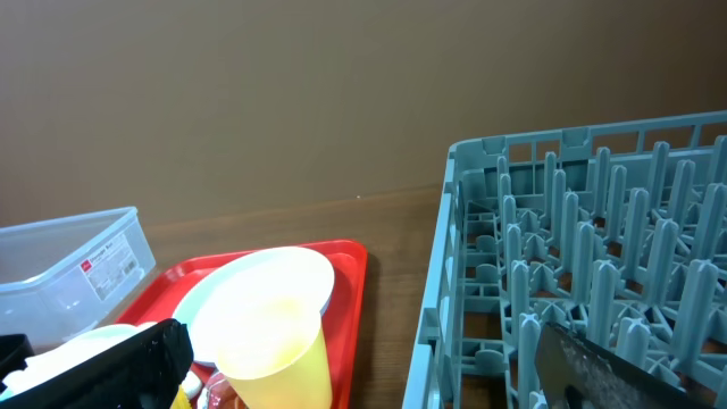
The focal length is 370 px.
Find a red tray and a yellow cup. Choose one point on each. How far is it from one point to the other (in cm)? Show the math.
Red tray: at (152, 307), depth ~ 46.8 cm
Yellow cup: at (270, 352), depth ~ 29.6 cm
Offset in the image plane ~ 19.3 cm
Depth offset = 46.8 - 29.6 = 17.2 cm
Distance = sqrt(offset in the image plane**2 + depth offset**2) = sqrt(19.3**2 + 17.2**2) = 25.9 cm
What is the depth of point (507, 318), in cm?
31.5
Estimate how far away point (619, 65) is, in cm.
50.3
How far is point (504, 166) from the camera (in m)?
0.457
